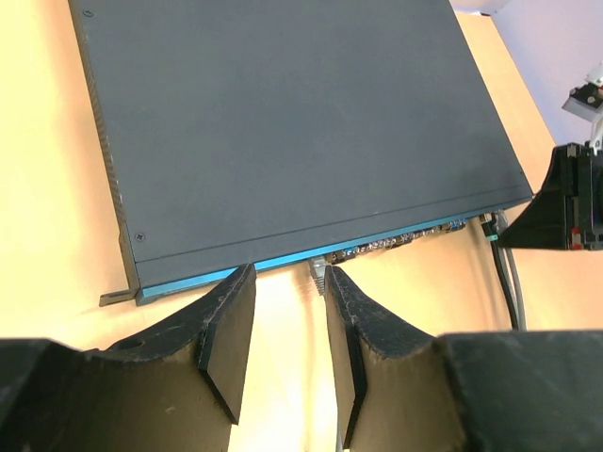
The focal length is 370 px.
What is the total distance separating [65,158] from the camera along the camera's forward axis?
249 mm

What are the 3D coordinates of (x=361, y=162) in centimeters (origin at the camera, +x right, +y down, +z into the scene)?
(4.9, -5.9, 31.8)

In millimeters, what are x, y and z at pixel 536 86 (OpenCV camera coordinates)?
(402, -251, 631)

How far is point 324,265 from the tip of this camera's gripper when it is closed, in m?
0.149

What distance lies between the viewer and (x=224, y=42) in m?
0.287

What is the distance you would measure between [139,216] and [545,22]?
70.9 cm

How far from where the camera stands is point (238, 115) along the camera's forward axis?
274mm

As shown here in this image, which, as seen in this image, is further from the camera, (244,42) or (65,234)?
(244,42)

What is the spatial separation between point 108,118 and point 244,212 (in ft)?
0.338

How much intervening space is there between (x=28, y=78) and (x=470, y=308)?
1.435 ft

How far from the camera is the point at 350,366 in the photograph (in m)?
0.074

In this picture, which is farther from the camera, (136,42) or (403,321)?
(136,42)

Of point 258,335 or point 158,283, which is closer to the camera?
point 158,283

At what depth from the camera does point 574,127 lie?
23.66 inches

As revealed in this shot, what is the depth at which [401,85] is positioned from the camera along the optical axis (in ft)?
1.241

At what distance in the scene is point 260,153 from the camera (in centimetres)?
27.3

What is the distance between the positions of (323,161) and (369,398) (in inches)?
10.02

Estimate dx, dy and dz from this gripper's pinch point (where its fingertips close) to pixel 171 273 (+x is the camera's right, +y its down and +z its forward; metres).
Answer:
(-0.073, 0.009, 0.069)

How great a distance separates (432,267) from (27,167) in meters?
0.356

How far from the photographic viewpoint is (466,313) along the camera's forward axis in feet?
1.272

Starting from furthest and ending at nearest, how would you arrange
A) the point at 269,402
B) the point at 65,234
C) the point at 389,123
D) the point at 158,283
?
1. the point at 389,123
2. the point at 269,402
3. the point at 65,234
4. the point at 158,283

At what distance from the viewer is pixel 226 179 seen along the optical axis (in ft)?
0.833

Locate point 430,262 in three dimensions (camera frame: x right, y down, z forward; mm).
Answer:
(131, 32, 384)

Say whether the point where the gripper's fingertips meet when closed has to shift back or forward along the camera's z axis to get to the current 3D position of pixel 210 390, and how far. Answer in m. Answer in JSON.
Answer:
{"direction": "back", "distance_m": 0.068}

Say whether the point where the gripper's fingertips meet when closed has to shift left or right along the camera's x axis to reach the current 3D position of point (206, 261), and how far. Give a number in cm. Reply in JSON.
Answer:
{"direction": "left", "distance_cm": 5.5}

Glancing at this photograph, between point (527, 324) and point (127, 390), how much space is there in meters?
0.484

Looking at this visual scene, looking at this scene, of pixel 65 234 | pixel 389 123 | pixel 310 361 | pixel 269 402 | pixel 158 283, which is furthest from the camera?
pixel 389 123
